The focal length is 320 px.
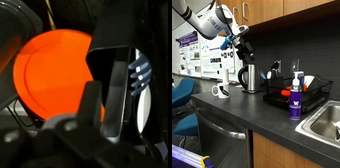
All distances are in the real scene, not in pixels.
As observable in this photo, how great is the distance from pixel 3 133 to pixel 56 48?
1.071 feet

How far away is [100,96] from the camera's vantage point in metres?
0.142

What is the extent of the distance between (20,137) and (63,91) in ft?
1.154

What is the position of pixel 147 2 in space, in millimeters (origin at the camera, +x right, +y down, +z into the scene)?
(65, -85, 325)

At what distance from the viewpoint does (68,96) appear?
46.5cm

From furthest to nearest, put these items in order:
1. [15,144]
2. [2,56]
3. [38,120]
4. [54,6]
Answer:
[38,120] → [54,6] → [2,56] → [15,144]

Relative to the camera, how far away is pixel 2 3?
42.0cm

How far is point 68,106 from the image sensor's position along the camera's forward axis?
47.2cm

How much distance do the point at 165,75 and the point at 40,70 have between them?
17.4cm

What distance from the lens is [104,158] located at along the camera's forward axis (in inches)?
3.62

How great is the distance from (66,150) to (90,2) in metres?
0.333

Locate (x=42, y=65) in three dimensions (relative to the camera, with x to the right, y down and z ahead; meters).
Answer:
(-0.055, -0.026, 0.447)

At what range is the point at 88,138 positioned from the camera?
0.109m

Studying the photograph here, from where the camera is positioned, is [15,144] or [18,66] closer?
[15,144]

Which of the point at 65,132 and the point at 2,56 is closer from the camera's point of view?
the point at 65,132

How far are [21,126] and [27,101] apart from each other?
15.5 centimetres

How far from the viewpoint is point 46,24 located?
1.491 ft

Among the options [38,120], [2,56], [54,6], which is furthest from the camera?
[38,120]

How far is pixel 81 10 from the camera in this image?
0.433m

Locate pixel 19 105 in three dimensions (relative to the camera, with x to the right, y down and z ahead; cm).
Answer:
(-10.8, 3.6, 58.1)

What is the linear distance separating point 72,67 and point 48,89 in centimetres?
5.0

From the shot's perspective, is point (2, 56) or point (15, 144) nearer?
point (15, 144)

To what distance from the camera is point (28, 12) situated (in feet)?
1.382
